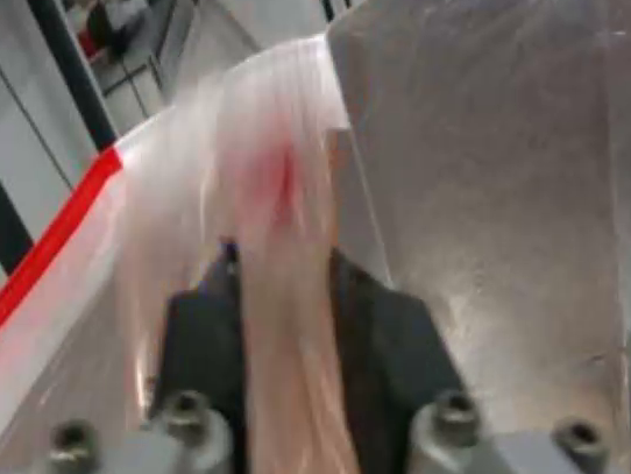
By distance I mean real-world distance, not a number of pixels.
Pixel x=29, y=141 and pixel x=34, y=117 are 5.9 centimetres apart.
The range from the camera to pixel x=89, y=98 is 126.3 centimetres.
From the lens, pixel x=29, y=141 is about 110.0 centimetres away.
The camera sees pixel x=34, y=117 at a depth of 113.9 centimetres.
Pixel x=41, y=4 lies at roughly 117.2 centimetres from the camera.
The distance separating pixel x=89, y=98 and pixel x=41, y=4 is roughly 17.7 centimetres.
